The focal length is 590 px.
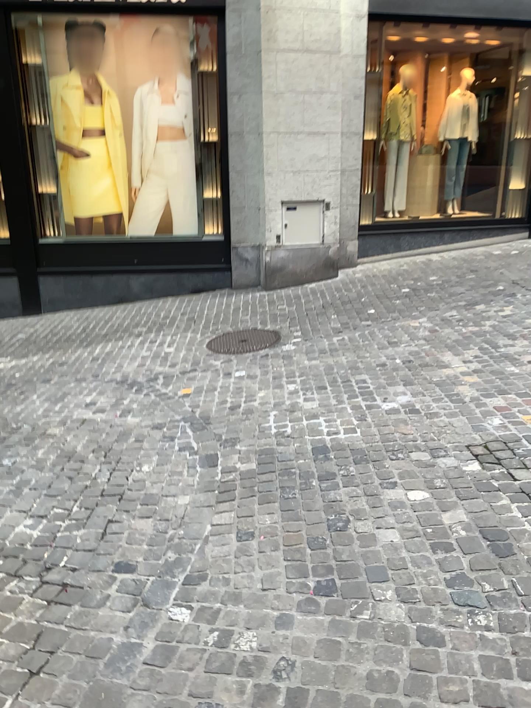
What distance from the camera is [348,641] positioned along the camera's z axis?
1932 mm

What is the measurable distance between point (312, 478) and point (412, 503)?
0.53 metres

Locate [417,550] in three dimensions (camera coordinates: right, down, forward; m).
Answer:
(0.61, 0.81, 2.34)

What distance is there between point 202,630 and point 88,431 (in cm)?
197

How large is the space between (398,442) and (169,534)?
1363mm

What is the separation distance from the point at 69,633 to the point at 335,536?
1086 mm

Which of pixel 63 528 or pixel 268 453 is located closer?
pixel 63 528

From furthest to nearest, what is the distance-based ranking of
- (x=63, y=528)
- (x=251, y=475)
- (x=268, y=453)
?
1. (x=268, y=453)
2. (x=251, y=475)
3. (x=63, y=528)

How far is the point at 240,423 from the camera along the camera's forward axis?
3.75 m

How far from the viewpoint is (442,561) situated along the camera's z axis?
2266mm

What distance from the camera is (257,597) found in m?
2.17

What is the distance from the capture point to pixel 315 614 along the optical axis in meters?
2.06

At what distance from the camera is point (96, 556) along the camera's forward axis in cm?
245

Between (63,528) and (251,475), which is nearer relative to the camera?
(63,528)

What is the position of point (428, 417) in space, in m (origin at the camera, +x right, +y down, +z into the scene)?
(0.98, 0.43, 3.51)

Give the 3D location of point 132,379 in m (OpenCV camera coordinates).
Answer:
(-1.06, 0.26, 4.74)

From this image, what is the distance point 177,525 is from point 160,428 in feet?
3.78

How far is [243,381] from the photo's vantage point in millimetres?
4484

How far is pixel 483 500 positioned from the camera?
104 inches

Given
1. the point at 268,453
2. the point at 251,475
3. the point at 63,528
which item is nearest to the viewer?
the point at 63,528

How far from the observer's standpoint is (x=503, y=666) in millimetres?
1801

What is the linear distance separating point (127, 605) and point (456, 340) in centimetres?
355
